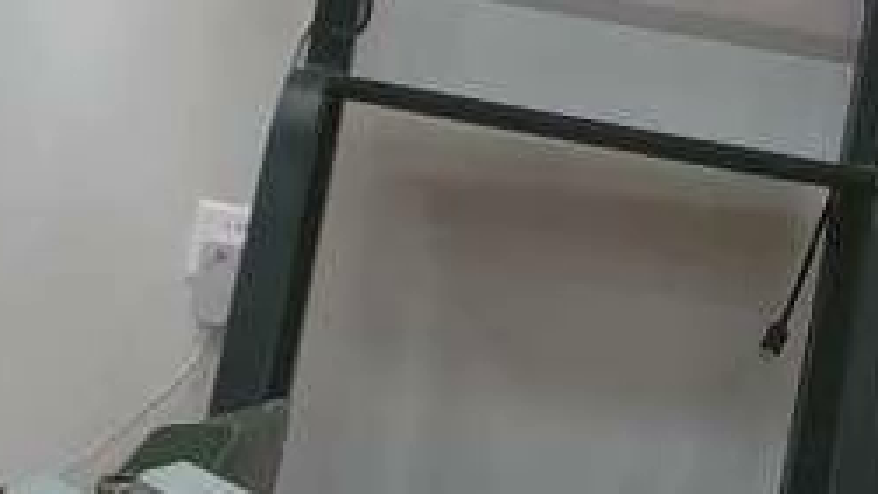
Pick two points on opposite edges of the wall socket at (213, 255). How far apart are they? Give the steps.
Real size ≈ 12.7 cm
Endpoints: (200, 324), (225, 201)
Apparent size = √((225 − 200)² + (324 − 201)²) = 126 px
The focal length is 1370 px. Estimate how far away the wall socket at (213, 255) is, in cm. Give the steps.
Depth = focal length × real size ÷ apparent size = 1370 × 12.7 ÷ 126 = 138.1 cm
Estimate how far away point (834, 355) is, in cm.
126.8
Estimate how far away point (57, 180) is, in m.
1.417
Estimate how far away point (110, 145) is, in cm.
141.6
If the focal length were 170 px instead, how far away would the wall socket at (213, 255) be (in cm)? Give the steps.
Depth = focal length × real size ÷ apparent size = 170 × 12.7 ÷ 126 = 17.1 cm
